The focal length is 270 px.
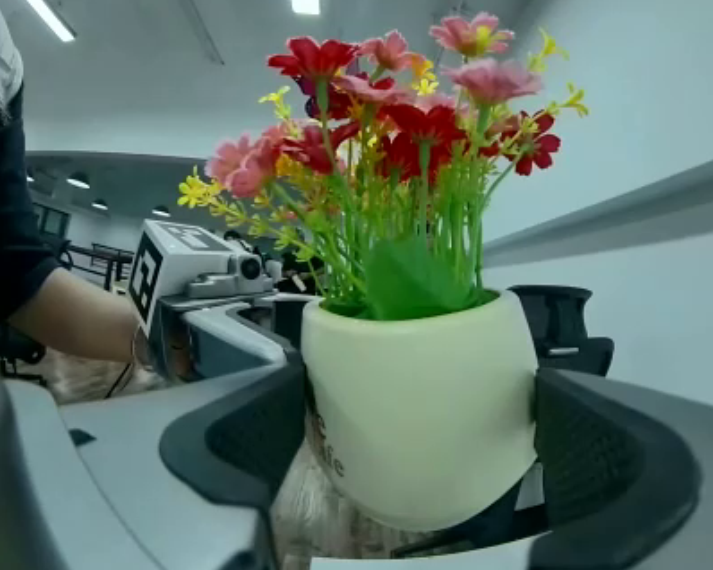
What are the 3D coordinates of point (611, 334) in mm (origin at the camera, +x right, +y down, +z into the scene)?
(964, 236, 767)

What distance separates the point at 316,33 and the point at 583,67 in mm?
2459

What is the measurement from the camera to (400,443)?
7.6 cm

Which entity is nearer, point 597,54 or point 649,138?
point 649,138

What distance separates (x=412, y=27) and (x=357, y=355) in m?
2.74

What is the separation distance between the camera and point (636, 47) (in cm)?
37.8

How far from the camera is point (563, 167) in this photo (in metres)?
0.89

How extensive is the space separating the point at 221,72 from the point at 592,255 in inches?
155.21

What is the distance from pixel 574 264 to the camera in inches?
39.70

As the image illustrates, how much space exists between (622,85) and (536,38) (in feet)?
2.95

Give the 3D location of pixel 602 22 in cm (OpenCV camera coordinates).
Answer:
(94.1, -104.8, 47.9)

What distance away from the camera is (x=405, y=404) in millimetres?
74

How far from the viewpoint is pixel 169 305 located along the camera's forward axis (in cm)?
16.8

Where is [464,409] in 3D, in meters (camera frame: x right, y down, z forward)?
(0.029, 0.037, 0.072)

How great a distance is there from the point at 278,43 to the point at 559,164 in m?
2.99

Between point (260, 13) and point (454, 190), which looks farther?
point (260, 13)

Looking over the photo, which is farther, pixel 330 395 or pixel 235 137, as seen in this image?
pixel 235 137

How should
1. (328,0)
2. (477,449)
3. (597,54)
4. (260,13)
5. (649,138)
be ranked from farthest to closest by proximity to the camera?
(260,13), (328,0), (597,54), (649,138), (477,449)

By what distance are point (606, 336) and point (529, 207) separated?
2.446ft

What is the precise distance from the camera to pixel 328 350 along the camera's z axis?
8.5 cm

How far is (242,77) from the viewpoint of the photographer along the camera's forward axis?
2.55m

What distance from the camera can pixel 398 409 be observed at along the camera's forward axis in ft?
0.24

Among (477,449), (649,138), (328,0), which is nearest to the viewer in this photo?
(477,449)
